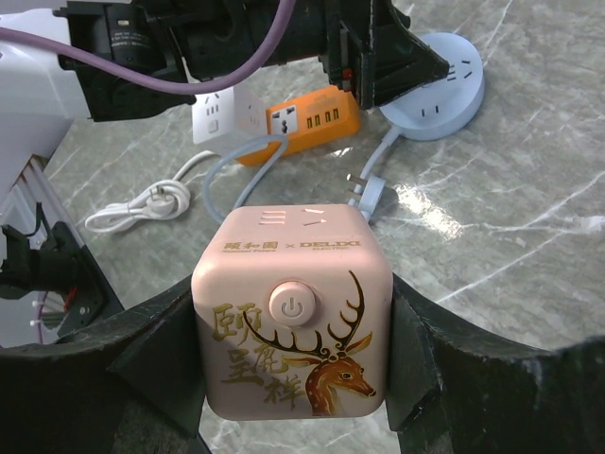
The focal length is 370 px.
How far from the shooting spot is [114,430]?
72mm

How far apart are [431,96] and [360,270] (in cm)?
30.2

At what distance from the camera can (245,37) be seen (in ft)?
0.899

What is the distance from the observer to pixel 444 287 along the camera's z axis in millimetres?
342

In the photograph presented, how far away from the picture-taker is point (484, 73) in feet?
1.183

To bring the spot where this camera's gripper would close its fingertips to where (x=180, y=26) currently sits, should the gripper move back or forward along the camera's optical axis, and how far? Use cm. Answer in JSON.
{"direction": "forward", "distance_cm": 11.3}

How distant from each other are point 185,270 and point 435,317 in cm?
44.7

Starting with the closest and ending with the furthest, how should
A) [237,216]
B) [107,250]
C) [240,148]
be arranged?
[237,216]
[240,148]
[107,250]

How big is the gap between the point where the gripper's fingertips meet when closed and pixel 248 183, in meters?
0.336

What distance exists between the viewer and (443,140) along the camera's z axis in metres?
0.366

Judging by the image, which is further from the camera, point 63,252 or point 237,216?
point 63,252

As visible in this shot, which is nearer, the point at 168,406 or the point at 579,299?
the point at 168,406

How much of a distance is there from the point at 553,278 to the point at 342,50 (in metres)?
0.253

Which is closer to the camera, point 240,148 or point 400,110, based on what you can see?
point 400,110

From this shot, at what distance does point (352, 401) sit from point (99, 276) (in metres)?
0.566

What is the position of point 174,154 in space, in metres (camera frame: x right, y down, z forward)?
(-0.197, -0.103, 0.542)

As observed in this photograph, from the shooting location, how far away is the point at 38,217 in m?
0.672

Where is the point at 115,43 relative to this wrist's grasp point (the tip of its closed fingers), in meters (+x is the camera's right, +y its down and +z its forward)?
(-0.130, -0.144, 0.107)

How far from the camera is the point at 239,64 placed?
28.8cm

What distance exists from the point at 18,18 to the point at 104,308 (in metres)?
0.409

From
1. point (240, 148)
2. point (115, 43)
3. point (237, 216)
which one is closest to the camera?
point (237, 216)

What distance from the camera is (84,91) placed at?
26.2 centimetres

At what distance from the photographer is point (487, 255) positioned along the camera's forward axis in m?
0.331

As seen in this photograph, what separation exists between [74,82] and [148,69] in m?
0.051

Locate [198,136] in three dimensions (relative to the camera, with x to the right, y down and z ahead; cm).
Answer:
(-11.9, -9.4, 39.6)

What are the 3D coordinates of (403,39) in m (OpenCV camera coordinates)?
(0.070, -0.139, 0.277)

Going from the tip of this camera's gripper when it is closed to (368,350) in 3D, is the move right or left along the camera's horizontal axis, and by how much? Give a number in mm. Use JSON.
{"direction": "right", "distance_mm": 22}
